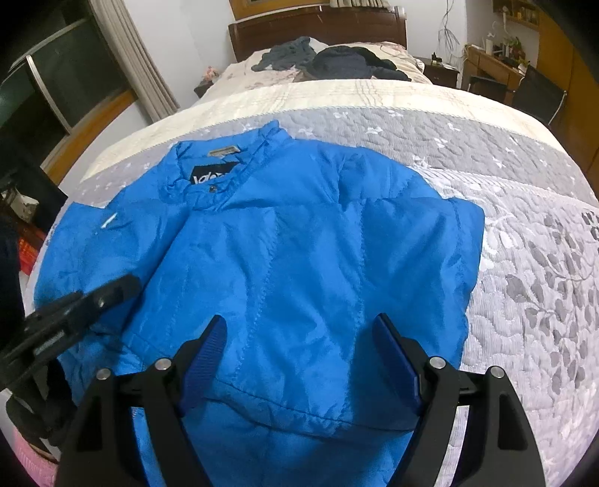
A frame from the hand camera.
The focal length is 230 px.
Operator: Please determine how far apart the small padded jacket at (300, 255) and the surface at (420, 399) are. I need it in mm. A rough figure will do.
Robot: 117
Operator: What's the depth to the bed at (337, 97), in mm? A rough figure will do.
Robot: 322
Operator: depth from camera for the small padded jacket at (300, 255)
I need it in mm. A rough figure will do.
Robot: 157
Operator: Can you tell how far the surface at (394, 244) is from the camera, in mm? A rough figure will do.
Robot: 133
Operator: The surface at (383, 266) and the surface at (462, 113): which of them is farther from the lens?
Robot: surface at (462, 113)
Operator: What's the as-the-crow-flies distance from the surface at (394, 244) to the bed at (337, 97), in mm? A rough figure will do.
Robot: 324
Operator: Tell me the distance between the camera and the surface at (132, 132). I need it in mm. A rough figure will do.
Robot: 1259
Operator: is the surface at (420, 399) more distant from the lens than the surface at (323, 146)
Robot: No.
